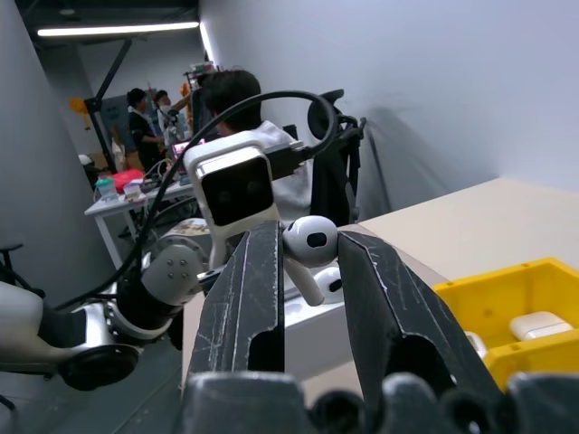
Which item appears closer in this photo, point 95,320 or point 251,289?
point 251,289

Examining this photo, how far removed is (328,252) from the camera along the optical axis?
0.101 m

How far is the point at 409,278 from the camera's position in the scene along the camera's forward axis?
71mm

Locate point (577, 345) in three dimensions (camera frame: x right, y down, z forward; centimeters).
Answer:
(24.3, 10.7, 29.1)

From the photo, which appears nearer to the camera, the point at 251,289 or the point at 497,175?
the point at 251,289

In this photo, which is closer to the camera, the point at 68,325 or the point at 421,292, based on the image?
the point at 421,292

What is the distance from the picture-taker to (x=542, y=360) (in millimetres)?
292

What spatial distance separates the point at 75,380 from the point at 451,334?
36.1cm

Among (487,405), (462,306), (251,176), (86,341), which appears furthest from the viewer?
(462,306)

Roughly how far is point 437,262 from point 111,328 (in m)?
0.488

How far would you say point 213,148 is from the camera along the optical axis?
213mm

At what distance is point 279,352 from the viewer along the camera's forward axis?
0.200 ft

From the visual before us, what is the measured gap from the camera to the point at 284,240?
0.103 metres

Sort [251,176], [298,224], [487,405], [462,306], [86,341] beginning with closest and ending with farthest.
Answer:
[487,405] < [298,224] < [251,176] < [86,341] < [462,306]

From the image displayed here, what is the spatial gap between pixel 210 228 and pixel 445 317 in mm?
180

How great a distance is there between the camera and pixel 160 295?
1.028 ft

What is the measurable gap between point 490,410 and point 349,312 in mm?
44

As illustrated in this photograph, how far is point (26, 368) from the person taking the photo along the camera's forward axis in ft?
0.977

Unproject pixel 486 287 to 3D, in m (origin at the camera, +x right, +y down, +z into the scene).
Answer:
(0.222, 0.078, 0.389)

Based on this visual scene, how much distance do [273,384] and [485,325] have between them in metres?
0.428

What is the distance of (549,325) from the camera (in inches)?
14.55

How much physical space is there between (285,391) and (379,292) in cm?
2.9

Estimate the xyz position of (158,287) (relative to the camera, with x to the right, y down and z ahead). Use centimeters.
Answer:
(-10.9, 6.1, 31.0)
